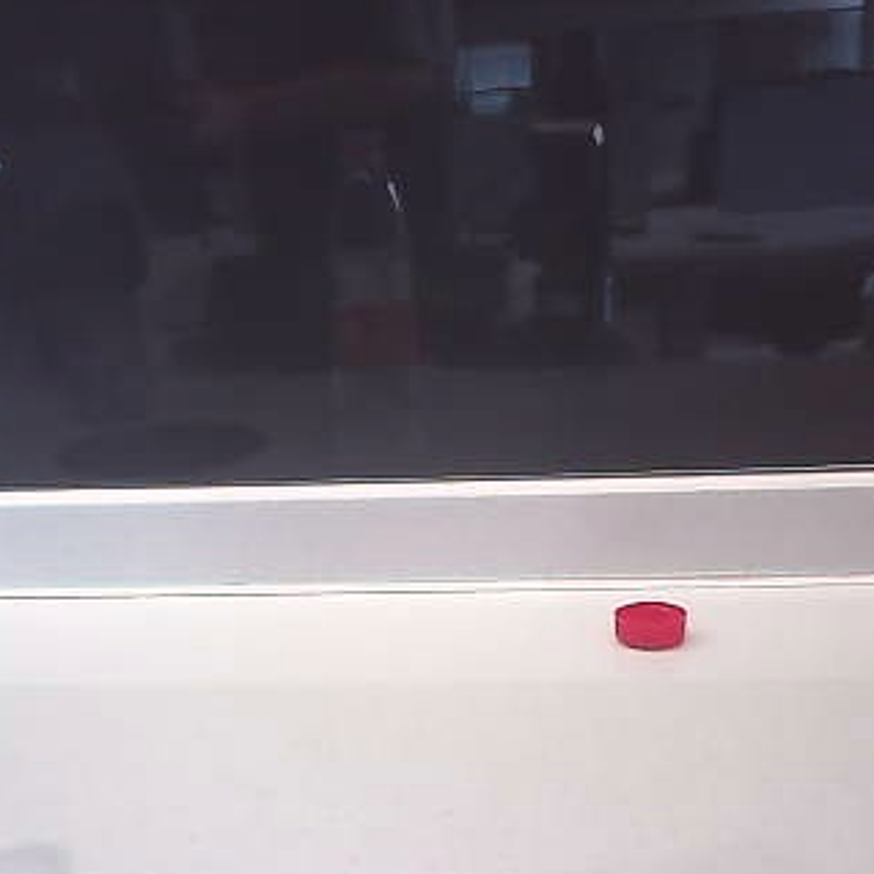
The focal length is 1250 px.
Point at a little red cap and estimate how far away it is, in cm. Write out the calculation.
Pixel: (650, 628)
Endpoints: (617, 626), (685, 626)
Size in the image = 685 − 617 = 68 px
Real size ≈ 3.2 cm
Distance = focal length × real size / size in the image = 1250 × 3.2 / 68 = 58.8 cm
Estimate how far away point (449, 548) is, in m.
0.661
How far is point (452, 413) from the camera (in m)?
0.661
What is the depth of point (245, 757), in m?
0.492
